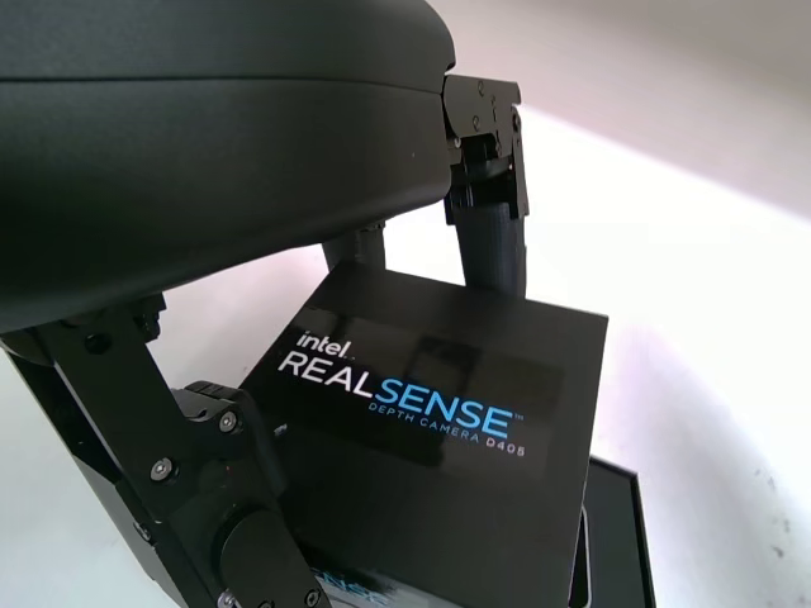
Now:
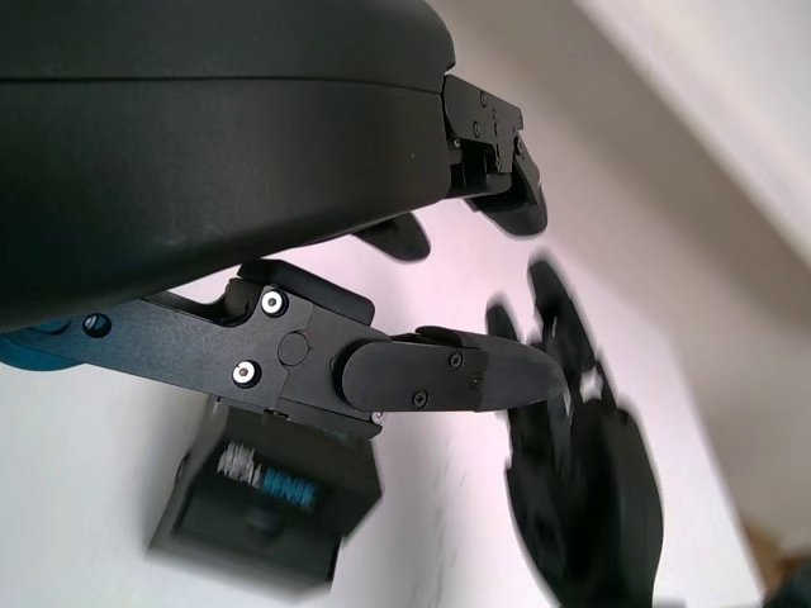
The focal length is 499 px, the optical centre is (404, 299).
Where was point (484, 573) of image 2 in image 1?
out of view
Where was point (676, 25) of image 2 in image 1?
out of view
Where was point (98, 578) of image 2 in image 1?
out of view
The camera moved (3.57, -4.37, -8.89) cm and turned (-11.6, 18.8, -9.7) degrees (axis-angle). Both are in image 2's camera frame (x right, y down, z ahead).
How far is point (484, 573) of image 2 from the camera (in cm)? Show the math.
In image 1: out of view, so can't triangulate
Depth by eye ≈ 34.6 cm
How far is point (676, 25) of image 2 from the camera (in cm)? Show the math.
In image 1: out of view, so can't triangulate
Depth by eye ≈ 43.9 cm
